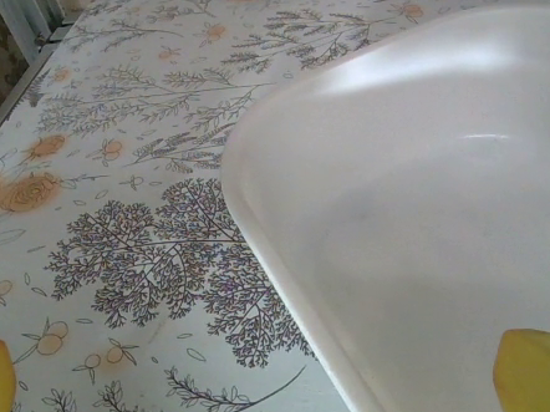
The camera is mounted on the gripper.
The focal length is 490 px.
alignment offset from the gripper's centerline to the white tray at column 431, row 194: right: 3.2 in, down: 1.0 in
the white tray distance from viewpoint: 8.4 in
